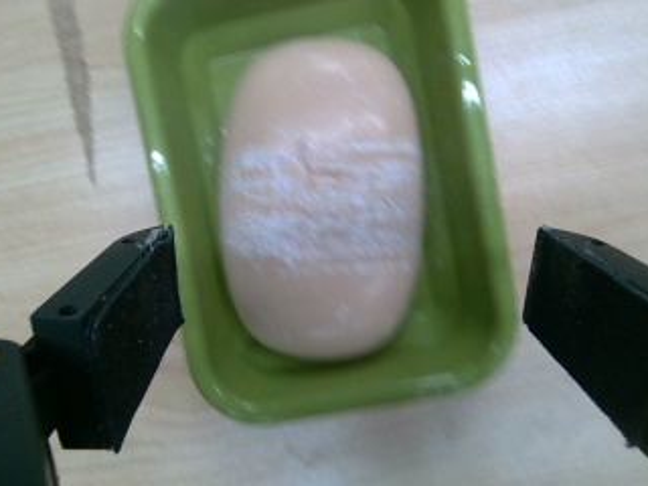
Prompt: How far into the scene is point (539, 430), counting from the camera (millimetres)? No need to be exact.
Response: 158

Prompt: Tell me how far into the scene point (219, 69) sits, measured from the camera. In millimetres, please. No need to be exact.
Response: 144

Prompt: Work out which of point (403, 337) and point (391, 270) is closer to the camera.
Response: point (391, 270)

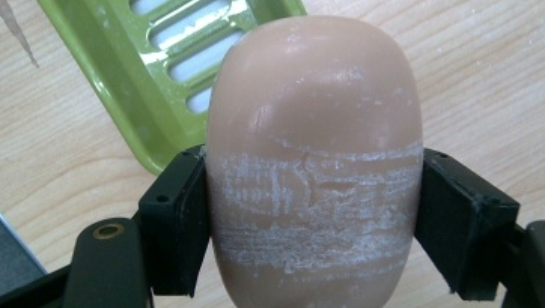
Prompt: How far into the scene is point (205, 304), counting from the camera (millimetres)? No need to be exact.
Response: 203

Prompt: Tell me how far into the scene the green slotted soap dish near (145, 66) sits, measured from the camera. In millimetres, please. No need to be exact.
Response: 163

Prompt: Work out which of point (514, 23) and point (264, 166) is closer to the camera.
Response: point (264, 166)

